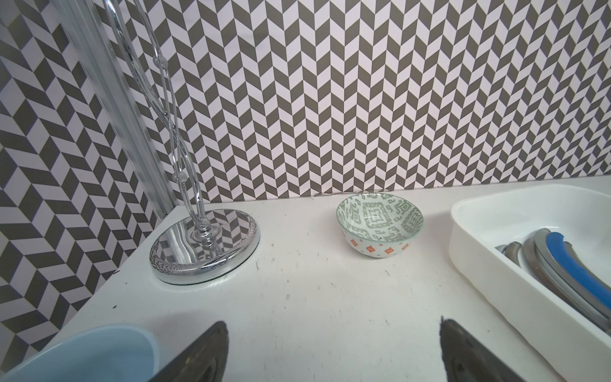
Given the patterned bowl at pixel (x=380, y=225) and the light-blue mug at pixel (x=82, y=353), return the one farther from the camera.
The patterned bowl.

What's the range from the camera to the chrome stand at pixel (x=204, y=251) in inches?
Approximately 12.4 inches.

Could you work out the distance between the light-blue mug at pixel (x=82, y=353) and the patterned bowl at pixel (x=380, y=225) in inches?
Approximately 13.4 inches.

i need the depth for point (x=138, y=89)
Measure in inches.
Approximately 14.7 inches.

Straight-line distance, point (x=491, y=16) to point (x=90, y=15) in inches?
Approximately 24.8 inches.

How much distance separates the camera from point (x=264, y=95) in inches?
Approximately 15.7 inches.

